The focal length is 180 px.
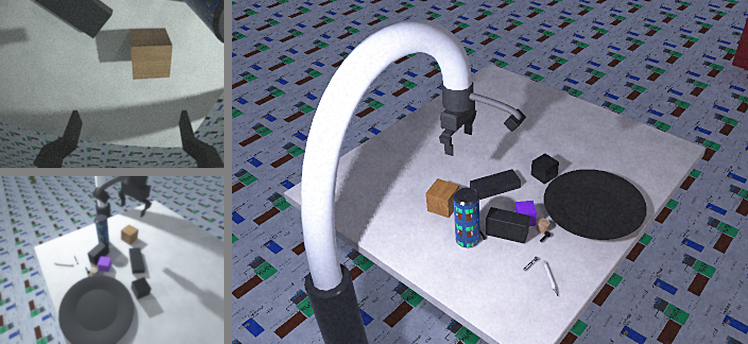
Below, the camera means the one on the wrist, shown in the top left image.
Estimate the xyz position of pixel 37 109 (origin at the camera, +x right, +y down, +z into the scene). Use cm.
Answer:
(-18.8, 6.5, 43.1)

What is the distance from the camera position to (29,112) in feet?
1.458

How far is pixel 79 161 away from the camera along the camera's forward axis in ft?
8.482

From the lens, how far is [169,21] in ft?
0.857

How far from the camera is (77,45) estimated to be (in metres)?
0.303

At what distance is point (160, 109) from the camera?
1.316ft

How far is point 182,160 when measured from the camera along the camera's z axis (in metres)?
2.459

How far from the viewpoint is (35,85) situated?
37.5cm

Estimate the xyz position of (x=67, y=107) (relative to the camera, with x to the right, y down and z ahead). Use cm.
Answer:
(-10.3, 5.6, 41.5)

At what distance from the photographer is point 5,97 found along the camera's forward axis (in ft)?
1.356

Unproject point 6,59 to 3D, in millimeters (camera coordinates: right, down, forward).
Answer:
(-220, -45, 334)

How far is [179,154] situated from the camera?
7.626ft
